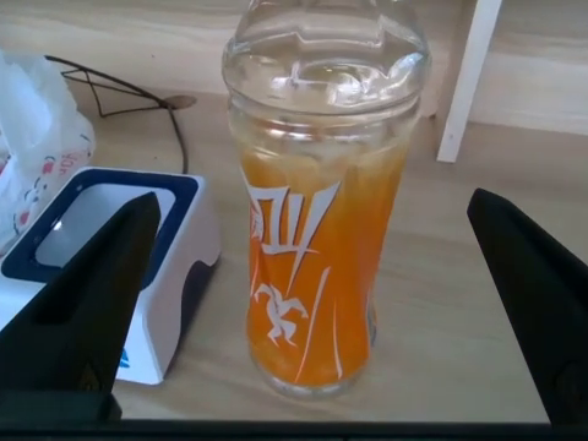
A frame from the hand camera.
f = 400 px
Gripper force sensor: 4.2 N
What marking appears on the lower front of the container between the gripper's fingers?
It has a white figure that looks like a person in motion.
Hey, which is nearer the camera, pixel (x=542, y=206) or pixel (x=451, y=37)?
Pixel (x=542, y=206).
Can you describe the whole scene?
A clear bottle partly filled with orange liquid stands on a light wooden surface between two dark gripper fingers. To its left are a white device with a dark blue border on top, a thin dark cable and a white plastic bag. A white upright piece stands behind it on the right.
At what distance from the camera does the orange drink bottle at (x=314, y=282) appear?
Approximately 15.3 centimetres.
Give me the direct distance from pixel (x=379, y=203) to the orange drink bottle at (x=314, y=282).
Approximately 4.0 centimetres.
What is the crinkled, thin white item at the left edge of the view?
It is a plastic bag with pink and red printing on it.
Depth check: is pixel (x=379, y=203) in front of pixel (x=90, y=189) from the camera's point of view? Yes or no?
Yes.
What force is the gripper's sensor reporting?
4.2 N
